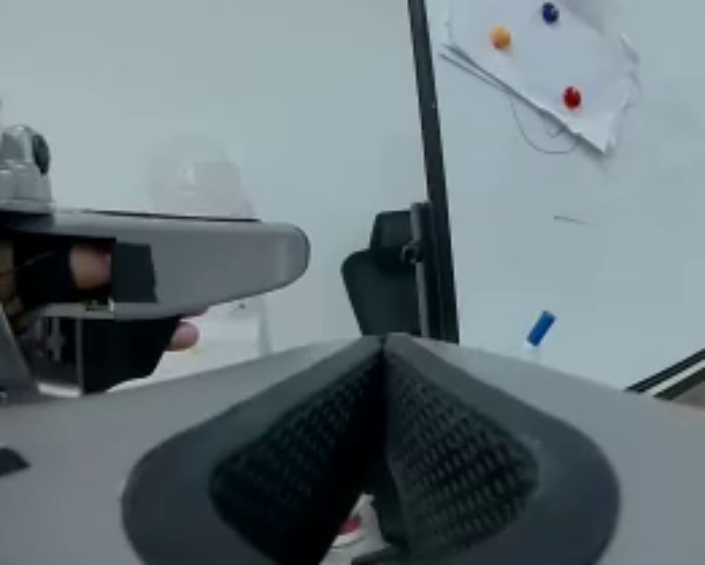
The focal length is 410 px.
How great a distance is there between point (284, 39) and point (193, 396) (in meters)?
1.49

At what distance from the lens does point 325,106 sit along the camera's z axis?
1.33m

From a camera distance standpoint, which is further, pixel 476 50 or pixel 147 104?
pixel 147 104

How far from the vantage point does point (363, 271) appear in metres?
1.37

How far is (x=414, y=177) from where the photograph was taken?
1424 mm

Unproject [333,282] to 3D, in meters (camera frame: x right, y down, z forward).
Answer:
(-0.064, 0.001, 1.417)

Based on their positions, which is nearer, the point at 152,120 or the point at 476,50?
the point at 476,50

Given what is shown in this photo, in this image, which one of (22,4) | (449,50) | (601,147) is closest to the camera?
(449,50)

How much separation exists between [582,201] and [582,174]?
3.8cm

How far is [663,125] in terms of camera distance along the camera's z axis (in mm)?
518

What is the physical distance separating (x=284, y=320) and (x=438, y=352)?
1.32 metres

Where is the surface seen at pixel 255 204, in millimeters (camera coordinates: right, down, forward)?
(-326, -249, 1335)

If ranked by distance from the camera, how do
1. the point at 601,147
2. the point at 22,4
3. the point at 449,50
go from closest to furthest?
the point at 449,50 < the point at 601,147 < the point at 22,4

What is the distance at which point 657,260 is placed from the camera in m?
0.55

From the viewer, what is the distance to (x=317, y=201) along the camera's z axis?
137.1 cm

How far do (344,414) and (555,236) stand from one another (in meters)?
0.49

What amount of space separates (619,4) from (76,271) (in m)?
0.77

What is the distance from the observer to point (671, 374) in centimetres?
58.1

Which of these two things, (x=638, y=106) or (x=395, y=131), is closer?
(x=638, y=106)

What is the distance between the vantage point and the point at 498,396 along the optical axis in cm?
8.7

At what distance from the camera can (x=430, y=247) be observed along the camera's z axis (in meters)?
0.47

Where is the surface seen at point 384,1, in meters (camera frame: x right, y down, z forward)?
(0.114, -1.069, 1.305)

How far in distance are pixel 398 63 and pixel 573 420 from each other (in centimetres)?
153.1
